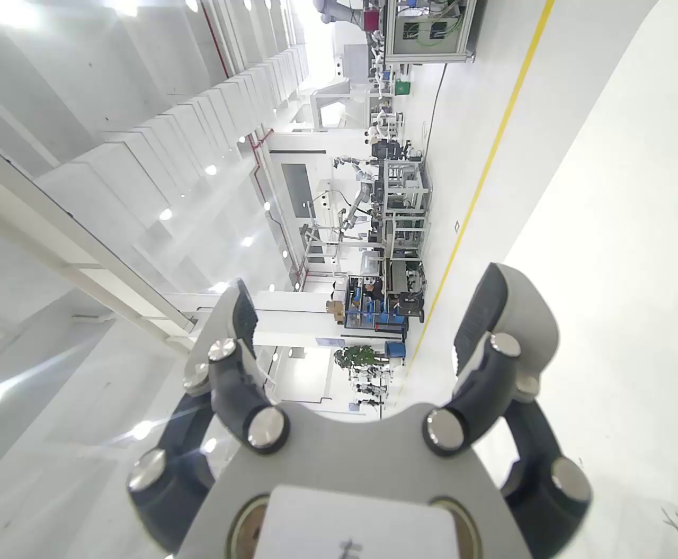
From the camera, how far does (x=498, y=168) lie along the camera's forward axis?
1.940 m

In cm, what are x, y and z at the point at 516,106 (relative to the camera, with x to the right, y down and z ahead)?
(113.2, -111.8, 169.8)

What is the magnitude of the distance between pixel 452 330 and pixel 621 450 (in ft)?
9.162

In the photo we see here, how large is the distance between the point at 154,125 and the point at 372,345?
591.5 cm

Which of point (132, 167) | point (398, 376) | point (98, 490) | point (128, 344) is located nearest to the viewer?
point (132, 167)

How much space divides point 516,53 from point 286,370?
879.8 cm

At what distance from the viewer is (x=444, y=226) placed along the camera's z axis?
3372mm

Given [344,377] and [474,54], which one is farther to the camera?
[344,377]

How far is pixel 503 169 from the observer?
188.2 cm

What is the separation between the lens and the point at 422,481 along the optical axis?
1.98 inches

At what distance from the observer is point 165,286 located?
4568 millimetres

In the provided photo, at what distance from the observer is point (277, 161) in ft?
22.020

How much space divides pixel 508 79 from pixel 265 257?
6.989m

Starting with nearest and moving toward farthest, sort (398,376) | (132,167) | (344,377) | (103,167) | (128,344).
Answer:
(103,167) → (132,167) → (128,344) → (398,376) → (344,377)

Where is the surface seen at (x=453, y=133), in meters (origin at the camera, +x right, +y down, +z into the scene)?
(1.199, -1.626, 2.989)

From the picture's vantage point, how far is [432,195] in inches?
162.76

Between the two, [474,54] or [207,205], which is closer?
[474,54]

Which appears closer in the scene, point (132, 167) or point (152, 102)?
point (132, 167)

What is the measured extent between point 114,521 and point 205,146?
232.36 inches

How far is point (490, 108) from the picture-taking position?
2.076m

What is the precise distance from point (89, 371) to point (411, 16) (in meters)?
6.513

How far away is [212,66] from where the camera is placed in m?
4.601

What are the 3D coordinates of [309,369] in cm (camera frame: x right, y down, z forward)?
(-165.3, 359.8, 780.2)
